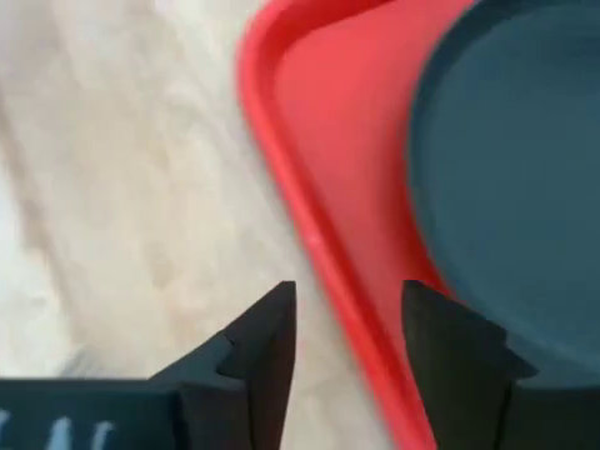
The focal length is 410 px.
The surface at (590, 315) is at a depth of 210 millimeters.
From the camera, the surface at (109, 115) is more distant than the surface at (366, 338) by 45 millimeters.
A straight line from the surface at (585, 323) to the surface at (346, 223) would be 137 millimeters long.
